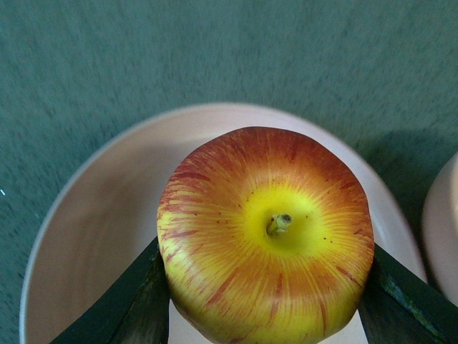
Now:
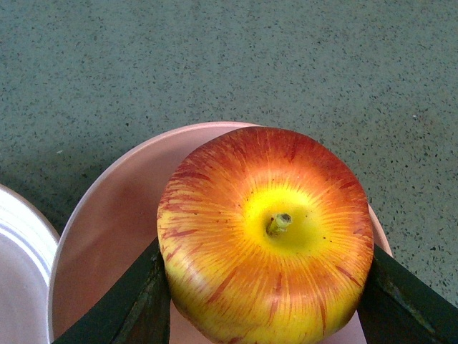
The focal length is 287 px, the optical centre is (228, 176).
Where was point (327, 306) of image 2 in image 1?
moved
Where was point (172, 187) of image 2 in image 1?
moved
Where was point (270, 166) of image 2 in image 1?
moved
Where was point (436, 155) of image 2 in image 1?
out of view
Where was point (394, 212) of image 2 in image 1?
out of view
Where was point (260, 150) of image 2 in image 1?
moved
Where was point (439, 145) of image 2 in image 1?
out of view
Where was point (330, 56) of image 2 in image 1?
out of view
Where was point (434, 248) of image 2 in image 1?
out of view
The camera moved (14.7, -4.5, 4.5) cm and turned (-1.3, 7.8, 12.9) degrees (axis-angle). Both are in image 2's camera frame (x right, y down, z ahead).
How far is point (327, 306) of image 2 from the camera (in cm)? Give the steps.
In image 1: it moved, so can't triangulate
Estimated depth ≈ 7.0 cm
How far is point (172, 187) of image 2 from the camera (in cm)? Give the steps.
In image 1: it moved, so can't triangulate
Estimated depth ≈ 8.2 cm
